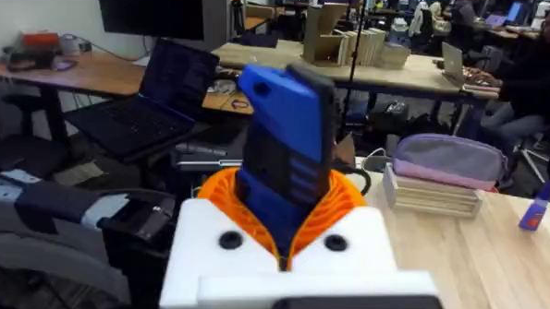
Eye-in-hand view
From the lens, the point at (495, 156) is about 27.3 in away.
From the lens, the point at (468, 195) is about 28.4 in away.
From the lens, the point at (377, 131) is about 93.9 in away.
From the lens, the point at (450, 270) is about 23.3 in away.
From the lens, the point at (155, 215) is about 14.3 in away.
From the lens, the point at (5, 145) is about 54.6 in away.
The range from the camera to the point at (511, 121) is 90.4 in.
